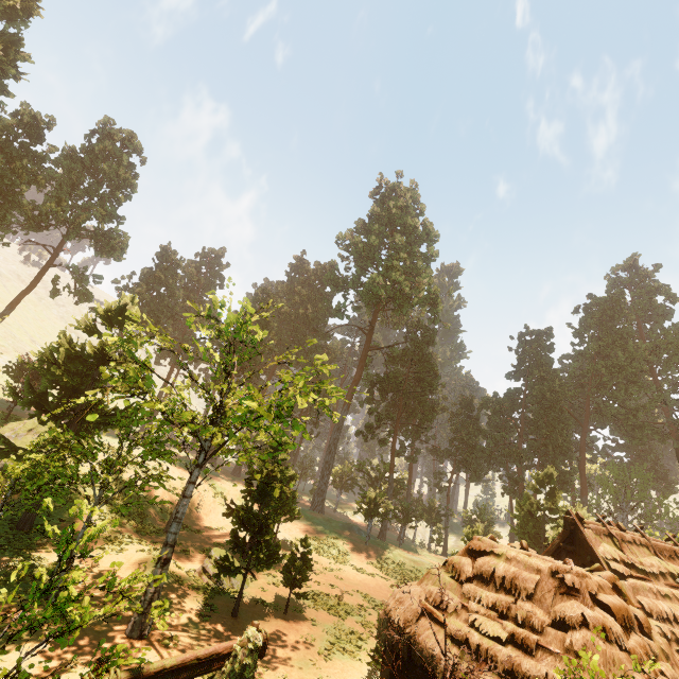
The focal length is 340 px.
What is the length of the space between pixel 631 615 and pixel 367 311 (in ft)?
162

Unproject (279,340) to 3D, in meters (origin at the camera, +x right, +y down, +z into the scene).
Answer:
(-9.32, 0.08, 52.78)

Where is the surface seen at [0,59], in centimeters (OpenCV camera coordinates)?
(-2502, -2064, 2506)

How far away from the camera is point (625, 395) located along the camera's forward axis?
4681 centimetres

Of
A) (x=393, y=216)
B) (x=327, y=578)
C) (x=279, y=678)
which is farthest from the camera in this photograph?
(x=393, y=216)

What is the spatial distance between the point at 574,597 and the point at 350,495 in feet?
245

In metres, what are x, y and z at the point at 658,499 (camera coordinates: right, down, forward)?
(41.00, 20.53, 43.66)

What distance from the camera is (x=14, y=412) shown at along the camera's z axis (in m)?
30.0

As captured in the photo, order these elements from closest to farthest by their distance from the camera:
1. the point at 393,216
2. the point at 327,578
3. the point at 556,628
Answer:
the point at 556,628
the point at 327,578
the point at 393,216

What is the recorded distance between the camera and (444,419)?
7462cm

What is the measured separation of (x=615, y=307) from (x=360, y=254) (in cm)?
4155

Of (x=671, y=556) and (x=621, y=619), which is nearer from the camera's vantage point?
(x=621, y=619)

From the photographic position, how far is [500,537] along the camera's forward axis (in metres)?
42.0

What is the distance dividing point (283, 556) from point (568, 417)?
179 ft

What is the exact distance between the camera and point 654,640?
31.2ft

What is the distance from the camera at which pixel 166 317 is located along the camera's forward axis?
148ft

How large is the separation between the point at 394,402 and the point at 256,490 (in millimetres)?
33818

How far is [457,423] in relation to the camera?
54.7m

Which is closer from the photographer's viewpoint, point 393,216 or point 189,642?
point 189,642

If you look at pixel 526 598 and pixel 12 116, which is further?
pixel 12 116

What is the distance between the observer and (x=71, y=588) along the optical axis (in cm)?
433

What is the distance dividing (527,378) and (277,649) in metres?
52.1

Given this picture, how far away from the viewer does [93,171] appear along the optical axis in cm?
3678
